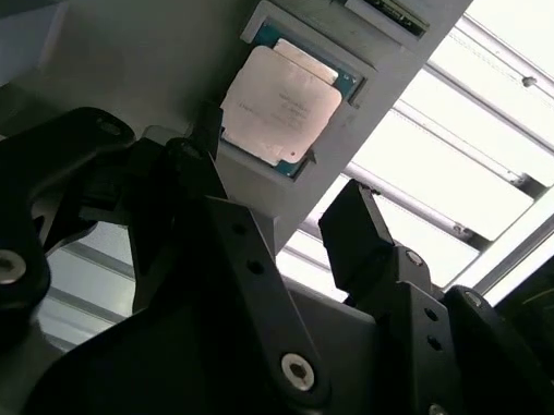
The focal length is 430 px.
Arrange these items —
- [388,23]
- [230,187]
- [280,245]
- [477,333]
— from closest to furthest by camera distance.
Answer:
1. [477,333]
2. [388,23]
3. [230,187]
4. [280,245]

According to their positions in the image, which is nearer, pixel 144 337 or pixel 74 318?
pixel 144 337

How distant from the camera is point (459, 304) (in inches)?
4.41

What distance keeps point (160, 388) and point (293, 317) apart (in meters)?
0.024

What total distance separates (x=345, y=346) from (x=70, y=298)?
222 millimetres

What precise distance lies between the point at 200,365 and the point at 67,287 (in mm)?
215

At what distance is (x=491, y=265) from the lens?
0.833 feet

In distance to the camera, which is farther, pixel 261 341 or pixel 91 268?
pixel 91 268

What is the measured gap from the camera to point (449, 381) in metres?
0.079

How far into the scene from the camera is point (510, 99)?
0.205 meters

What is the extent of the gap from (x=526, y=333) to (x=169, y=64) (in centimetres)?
155.3

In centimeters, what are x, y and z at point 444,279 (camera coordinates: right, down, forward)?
(9.7, 4.2, 25.8)

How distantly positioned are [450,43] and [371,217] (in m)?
0.104

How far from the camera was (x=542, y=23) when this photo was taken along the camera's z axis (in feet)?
0.615

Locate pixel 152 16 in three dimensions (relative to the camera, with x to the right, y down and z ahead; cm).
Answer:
(-5.1, -7.9, 17.0)

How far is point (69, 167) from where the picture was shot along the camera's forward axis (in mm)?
85

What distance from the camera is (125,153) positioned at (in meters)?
0.103

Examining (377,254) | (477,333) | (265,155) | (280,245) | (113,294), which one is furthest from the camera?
(113,294)

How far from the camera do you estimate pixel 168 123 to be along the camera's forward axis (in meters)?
0.195

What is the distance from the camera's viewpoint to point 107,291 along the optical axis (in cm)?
25.3

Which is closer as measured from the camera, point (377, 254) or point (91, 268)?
point (377, 254)

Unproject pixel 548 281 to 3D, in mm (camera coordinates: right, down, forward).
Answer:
(802, 219, 1331)

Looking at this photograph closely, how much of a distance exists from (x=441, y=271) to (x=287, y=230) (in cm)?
9.6
